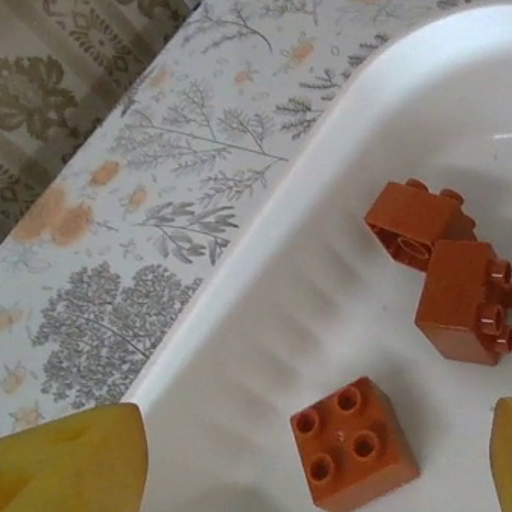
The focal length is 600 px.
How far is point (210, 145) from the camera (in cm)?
34.9
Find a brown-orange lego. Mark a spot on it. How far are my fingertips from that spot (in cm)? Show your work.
Where the fingertips would meet: pixel (318, 430), depth ≈ 9.3 cm
Brown-orange lego: pixel (356, 455), depth ≈ 18.4 cm
Forward = object depth - fingertip depth = 18.4 - 9.3 = 9.1 cm
Right of the fingertips ≈ 1.3 cm
Down from the fingertips ≈ 4.2 cm
Distance = sqrt(forward^2 + right^2 + down^2) = sqrt(9.1^2 + 1.3^2 + 4.2^2) = 10.1 cm
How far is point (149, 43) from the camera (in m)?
0.52
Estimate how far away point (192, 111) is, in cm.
37.8
